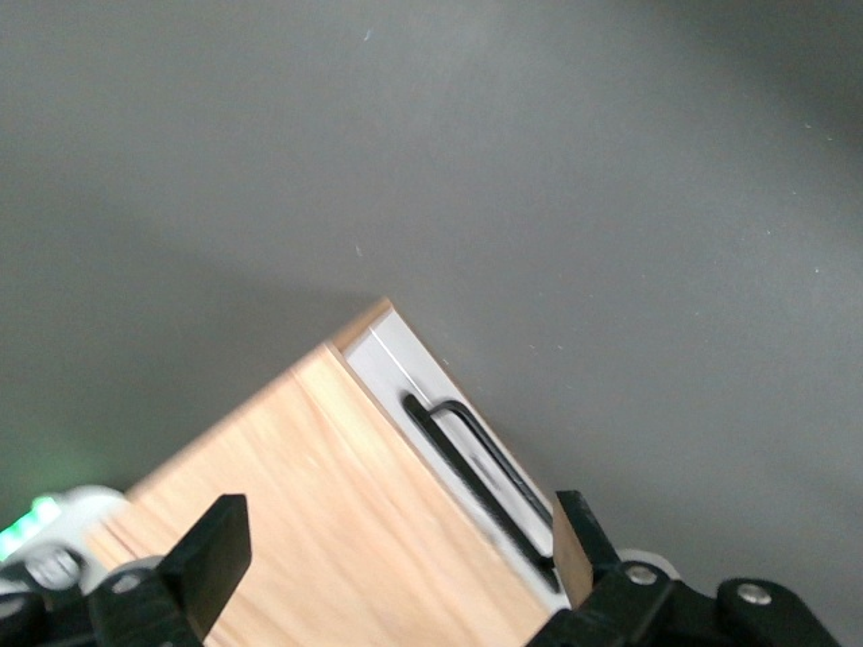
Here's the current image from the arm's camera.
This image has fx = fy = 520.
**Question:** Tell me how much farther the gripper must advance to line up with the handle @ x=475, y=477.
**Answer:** about 231 mm

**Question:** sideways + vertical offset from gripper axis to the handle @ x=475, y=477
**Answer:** right 40 mm, down 72 mm

